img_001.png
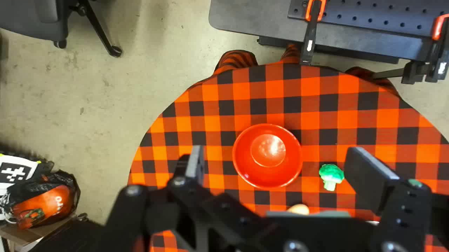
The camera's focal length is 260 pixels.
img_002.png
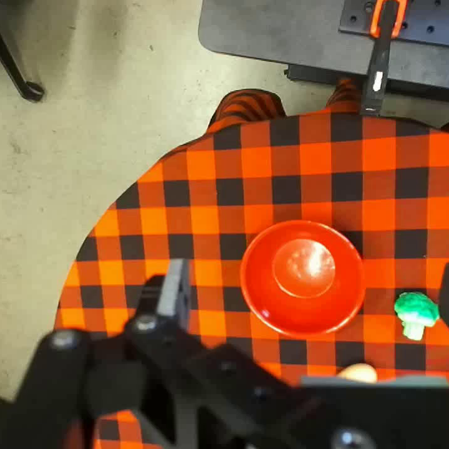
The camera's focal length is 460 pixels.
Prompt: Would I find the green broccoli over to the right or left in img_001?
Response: right

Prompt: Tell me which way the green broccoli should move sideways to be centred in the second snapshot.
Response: left

